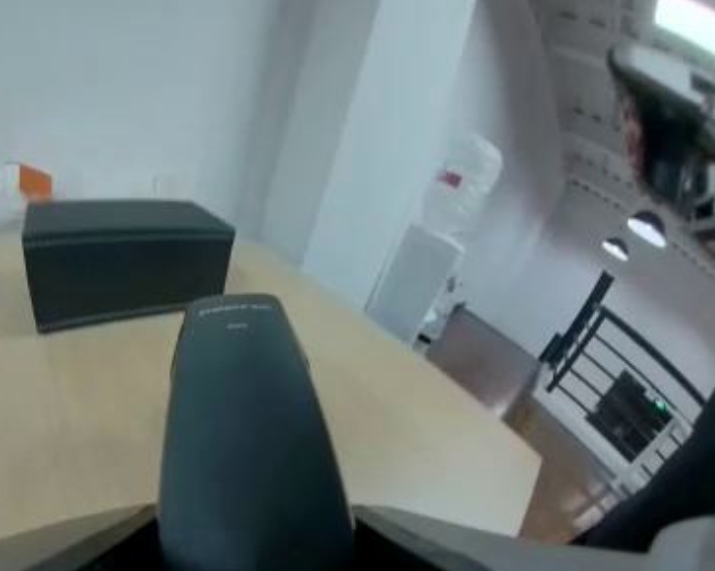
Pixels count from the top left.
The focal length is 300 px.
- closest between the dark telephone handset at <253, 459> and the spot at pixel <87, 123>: the dark telephone handset at <253, 459>
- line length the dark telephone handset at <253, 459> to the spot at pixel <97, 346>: 0.226 m
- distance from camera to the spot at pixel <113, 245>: 0.210 m
